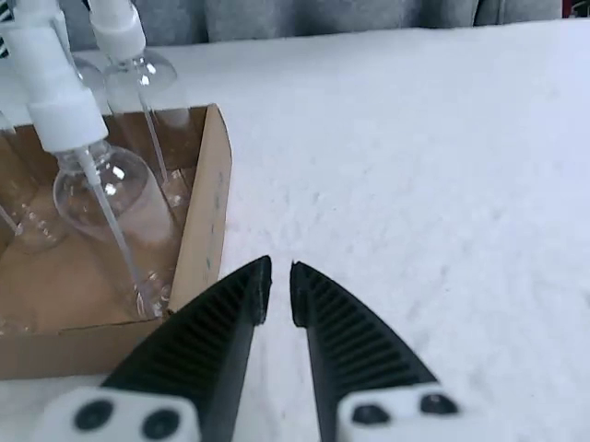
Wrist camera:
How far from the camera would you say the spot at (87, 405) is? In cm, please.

7.6 cm

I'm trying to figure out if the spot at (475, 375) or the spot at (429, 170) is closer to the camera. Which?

The spot at (475, 375)

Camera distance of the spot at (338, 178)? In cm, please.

29.4 cm

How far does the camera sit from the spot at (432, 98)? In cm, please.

34.7 cm

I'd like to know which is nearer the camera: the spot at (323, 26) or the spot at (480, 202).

The spot at (480, 202)

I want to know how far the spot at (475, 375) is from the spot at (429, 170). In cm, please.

14.3 cm

